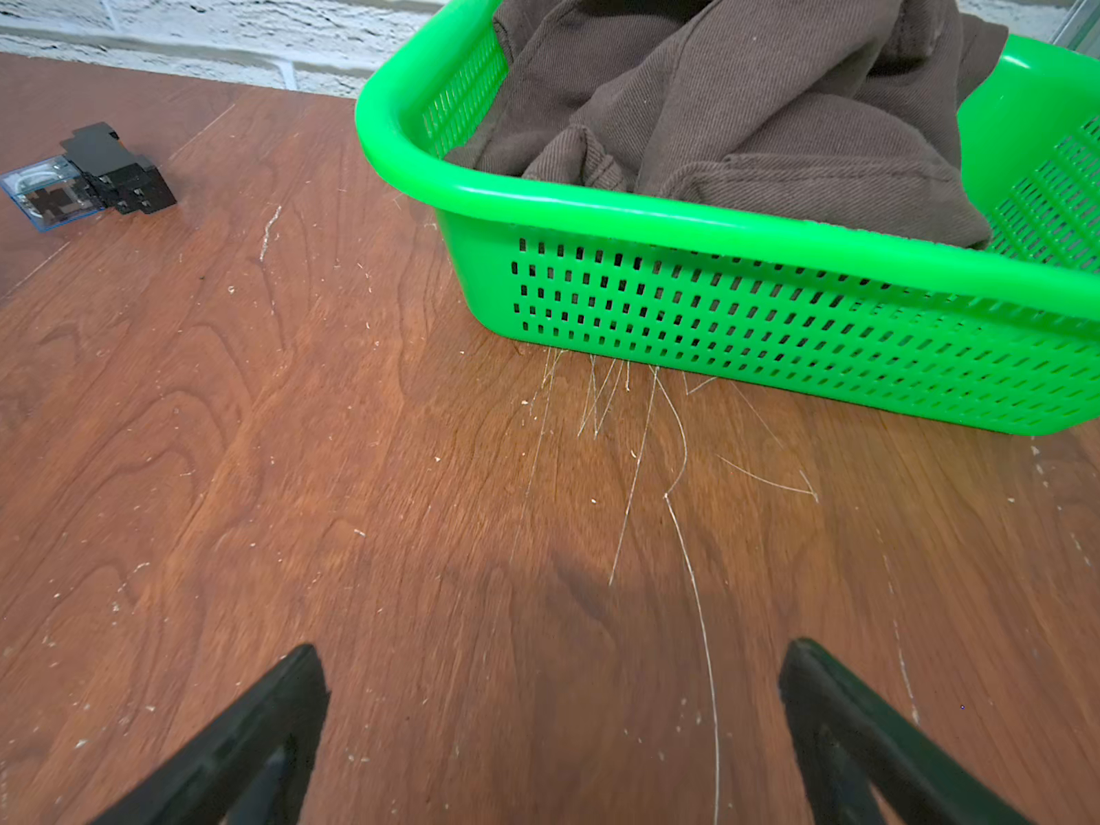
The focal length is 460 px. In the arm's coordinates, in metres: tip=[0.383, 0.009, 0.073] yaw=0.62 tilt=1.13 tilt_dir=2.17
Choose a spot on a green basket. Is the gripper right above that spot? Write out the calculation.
Green basket: at (1035, 333)
Spot straight below the gripper: (556, 717)
Gap right in the image ≈ 0.170 m
Gap up in the image ≈ 0.105 m
Image right, in the arm's axes = (cos(yaw), sin(yaw)) = (cos(0.62), sin(0.62)) = (0.814, 0.581)
Image up, in the arm's axes = (-sin(yaw), cos(yaw)) = (-0.581, 0.814)
Move = gap right × image right + gap up × image up = 0.170 × (0.814, 0.581) + 0.105 × (-0.581, 0.814) = (0.077, 0.184) m
Goal = tip + move = (0.383, 0.009) + (0.077, 0.184) = (0.460, 0.193) m
Length of the move = √(0.077² + 0.184²) = 0.199 m
Lined up (within 0.02 m)? 0.199 ≥ 0.02, so no
